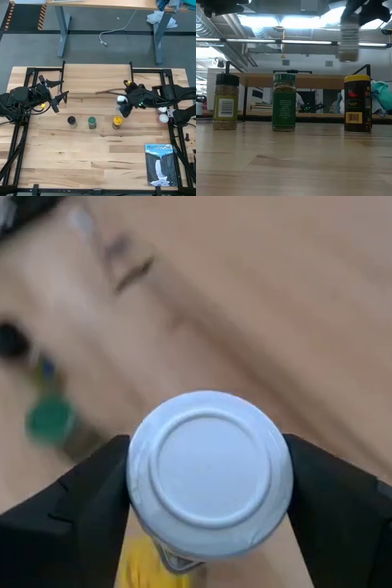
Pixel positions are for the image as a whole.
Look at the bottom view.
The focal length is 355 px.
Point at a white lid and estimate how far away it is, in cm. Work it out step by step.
Position in the image: (208, 463)
Opposite edges: (196, 392), (223, 557)
Apparent span = √((223 - 196)² + (557 - 392)²) = 167 px
Real span ≈ 4.4 cm
Depth = focal length × real span / apparent span = 355 × 4.4 / 167 = 9.4 cm
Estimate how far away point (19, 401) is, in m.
0.43
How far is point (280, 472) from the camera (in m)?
0.09
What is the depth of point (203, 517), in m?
0.09
